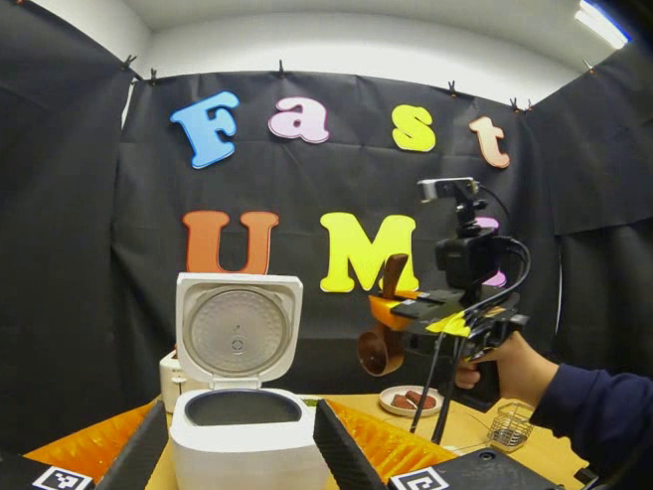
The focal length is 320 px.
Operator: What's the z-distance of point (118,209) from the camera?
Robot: I'd say 888 millimetres.
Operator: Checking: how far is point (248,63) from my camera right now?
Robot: 1156 millimetres from the camera.
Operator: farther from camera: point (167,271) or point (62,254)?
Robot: My answer is point (167,271).
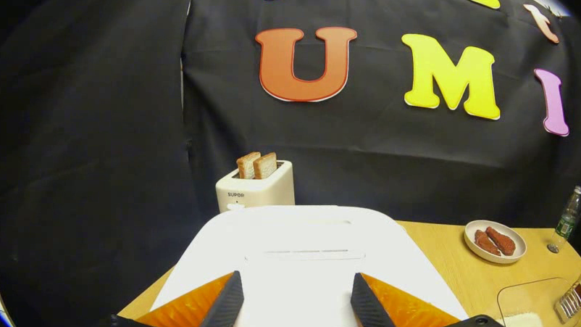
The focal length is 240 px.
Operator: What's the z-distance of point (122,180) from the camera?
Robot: I'd say 540 millimetres.
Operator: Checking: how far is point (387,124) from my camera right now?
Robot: 593 millimetres from the camera.
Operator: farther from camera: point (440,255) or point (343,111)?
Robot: My answer is point (343,111).
